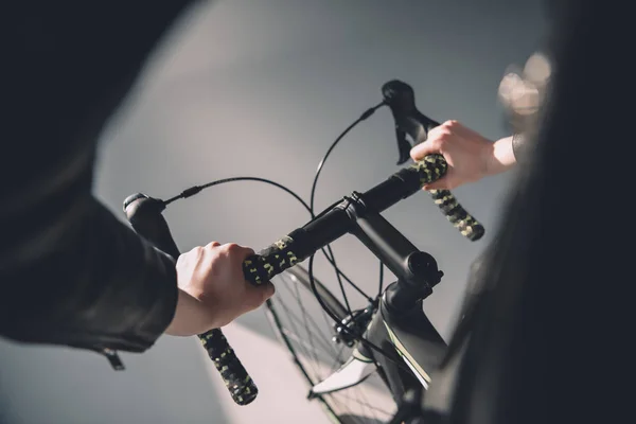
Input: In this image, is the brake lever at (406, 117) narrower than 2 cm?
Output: No
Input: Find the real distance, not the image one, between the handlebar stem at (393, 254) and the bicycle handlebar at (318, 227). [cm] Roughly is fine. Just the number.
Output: 9
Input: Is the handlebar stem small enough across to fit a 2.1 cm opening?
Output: No
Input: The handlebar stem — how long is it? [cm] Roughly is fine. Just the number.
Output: 14
